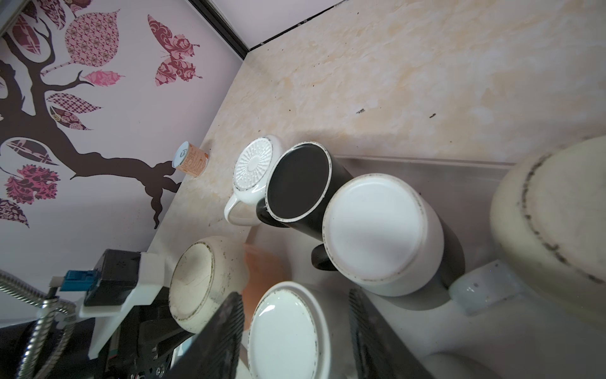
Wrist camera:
What's the along-axis gap between the gripper tips and the white mug @ (285,331)? Roughly is fine.
Answer:
0.04m
Where does the white mug @ (285,331) lie vertically with respect to the gripper's line of approach, according to the wrist camera? Roughly is fine.
Answer:
0.08m down
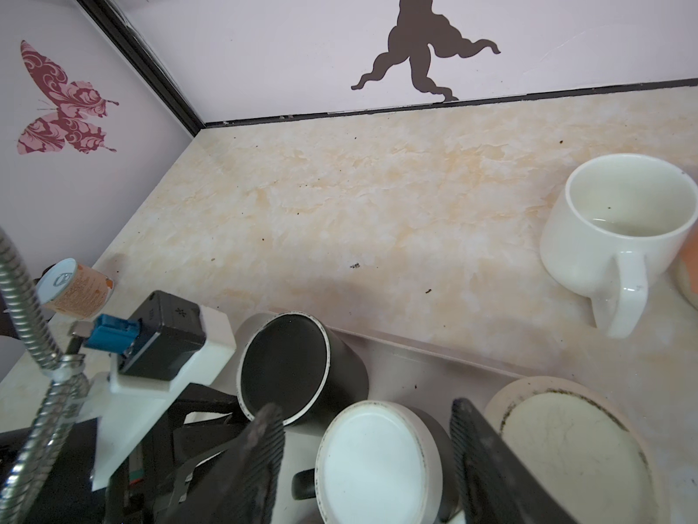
What's the along-axis gap between the gripper tips and the white-bottomed mug @ (375,467)? Roughly is fine.
Answer:
0.03m
Where does the white-bottomed mug @ (375,467) lie vertically with respect to the gripper's line of approach, according to the wrist camera? Roughly is fine.
Answer:
0.09m down
